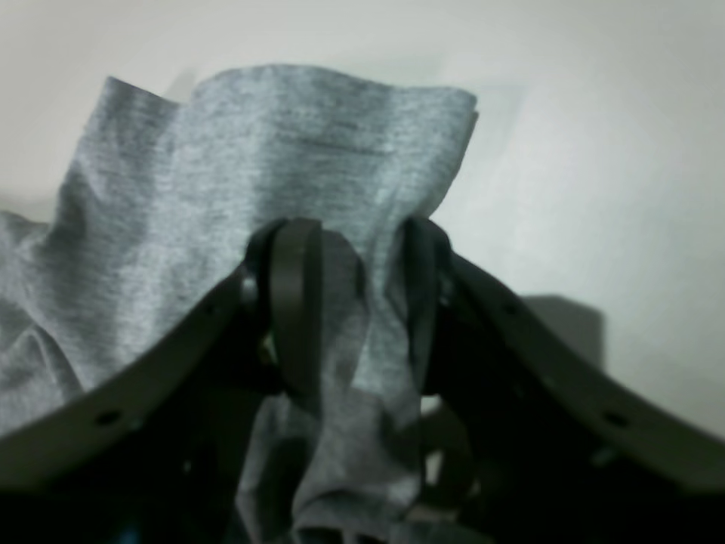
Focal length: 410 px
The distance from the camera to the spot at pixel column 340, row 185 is 126 mm.
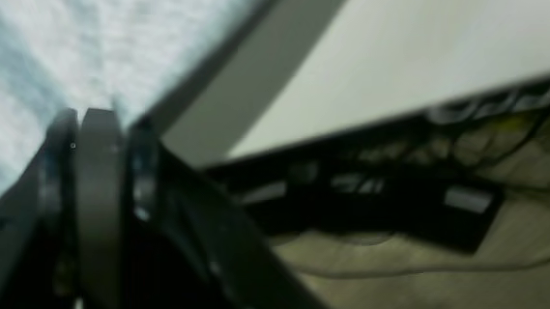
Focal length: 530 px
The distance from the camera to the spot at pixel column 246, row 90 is 123 mm.
